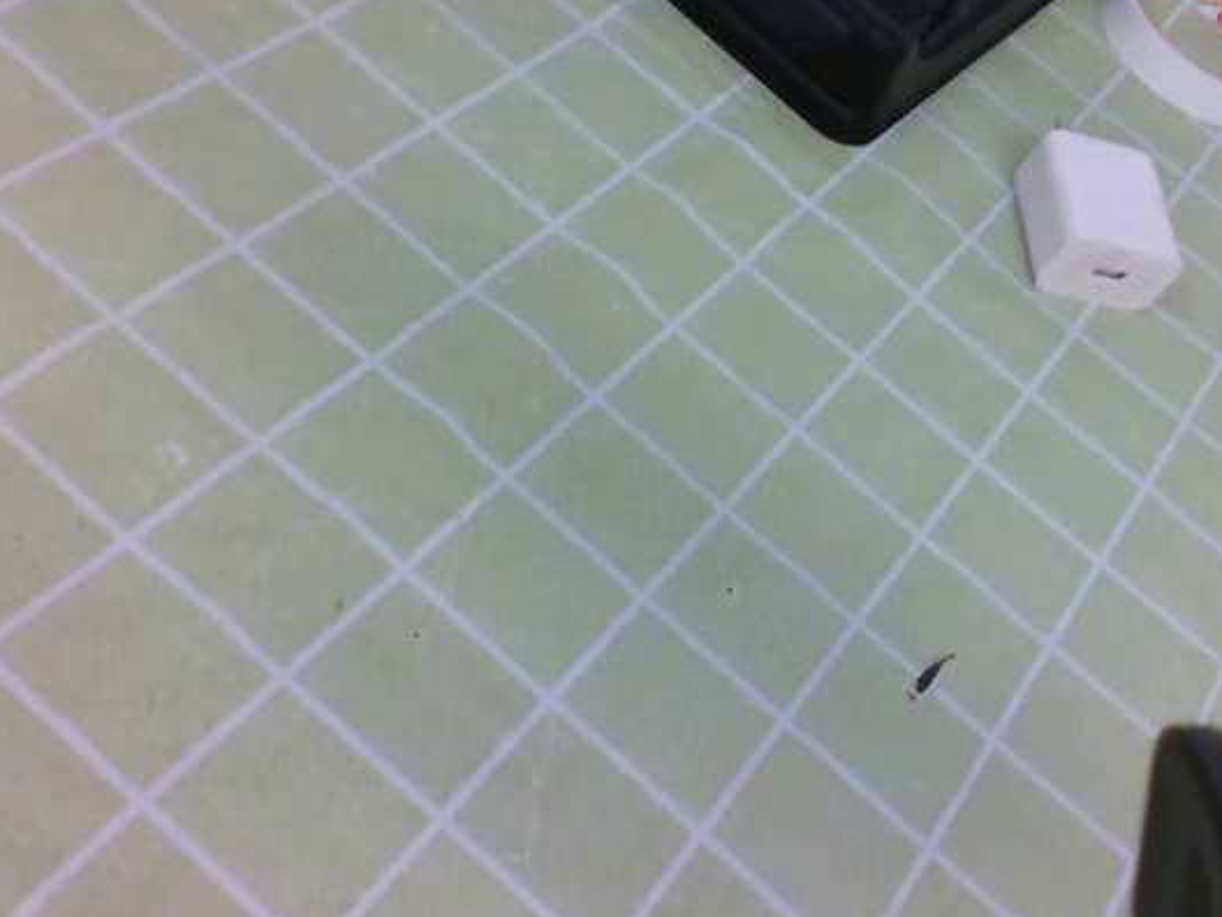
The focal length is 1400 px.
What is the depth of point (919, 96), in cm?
51.2
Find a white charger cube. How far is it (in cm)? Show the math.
Location: (1102, 241)
Edge pixels: (1077, 132), (1116, 306)
Size in pixels = √((1116 − 1077)² + (306 − 132)²) = 178 px
True size ≈ 6.3 cm
Depth = focal length × true size / size in pixels = 1400 × 6.3 / 178 = 49.6 cm
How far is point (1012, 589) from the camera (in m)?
0.420
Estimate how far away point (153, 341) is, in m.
0.352
